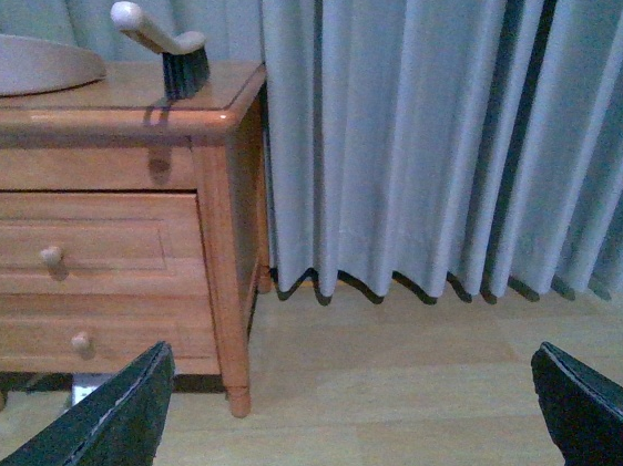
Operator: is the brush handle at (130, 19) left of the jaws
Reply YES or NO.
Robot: YES
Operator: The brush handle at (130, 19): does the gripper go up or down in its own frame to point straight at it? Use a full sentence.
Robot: To aim directly at the brush handle at (130, 19), the end effector must shift, in its own frame, up.
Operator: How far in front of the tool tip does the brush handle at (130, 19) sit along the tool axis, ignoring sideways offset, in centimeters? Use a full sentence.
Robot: Along where the gripper points, the separation between its tips and the brush handle at (130, 19) is 38.9 centimeters.
